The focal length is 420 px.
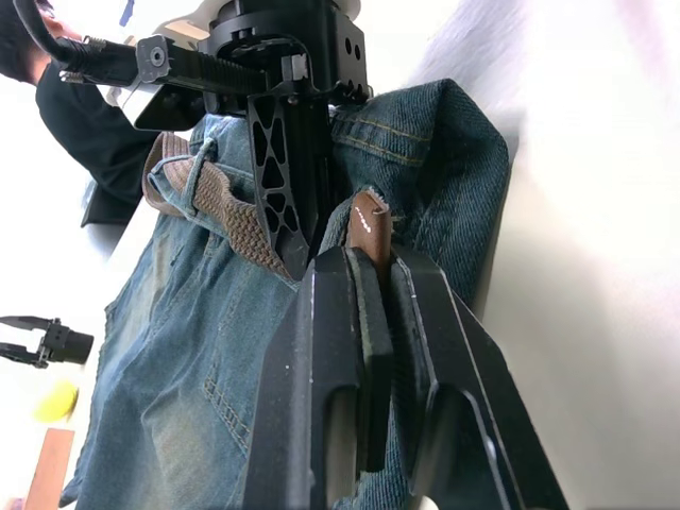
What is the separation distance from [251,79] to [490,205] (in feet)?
0.318

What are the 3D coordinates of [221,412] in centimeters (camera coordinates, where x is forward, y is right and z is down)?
(23.4, -6.4, 8.9)

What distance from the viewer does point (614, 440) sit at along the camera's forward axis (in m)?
0.089

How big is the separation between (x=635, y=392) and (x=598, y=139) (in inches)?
2.65

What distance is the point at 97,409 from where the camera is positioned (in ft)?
1.517

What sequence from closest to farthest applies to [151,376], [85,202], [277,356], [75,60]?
[277,356] < [75,60] < [151,376] < [85,202]

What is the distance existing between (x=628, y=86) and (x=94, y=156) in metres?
1.026

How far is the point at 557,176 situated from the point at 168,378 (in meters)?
0.290

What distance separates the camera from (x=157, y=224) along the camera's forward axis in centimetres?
55.9

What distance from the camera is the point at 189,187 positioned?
0.299m

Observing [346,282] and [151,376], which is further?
[151,376]

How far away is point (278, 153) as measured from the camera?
0.554ft

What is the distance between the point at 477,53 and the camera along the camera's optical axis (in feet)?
0.554

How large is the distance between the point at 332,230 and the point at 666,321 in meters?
0.101

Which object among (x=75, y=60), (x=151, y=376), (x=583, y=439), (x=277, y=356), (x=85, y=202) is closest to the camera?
(x=277, y=356)

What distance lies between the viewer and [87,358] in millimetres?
667

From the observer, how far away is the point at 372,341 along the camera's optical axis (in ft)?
0.204

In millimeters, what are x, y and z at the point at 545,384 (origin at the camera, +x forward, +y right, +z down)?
(104, 53, 33)

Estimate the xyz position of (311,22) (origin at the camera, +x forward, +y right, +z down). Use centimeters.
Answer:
(14.8, -0.9, -8.2)

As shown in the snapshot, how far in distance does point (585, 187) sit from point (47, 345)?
2.466ft

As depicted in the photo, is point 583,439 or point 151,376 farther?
point 151,376

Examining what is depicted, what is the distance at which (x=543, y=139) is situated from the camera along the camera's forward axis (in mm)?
129

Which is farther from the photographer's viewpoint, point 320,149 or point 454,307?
point 320,149
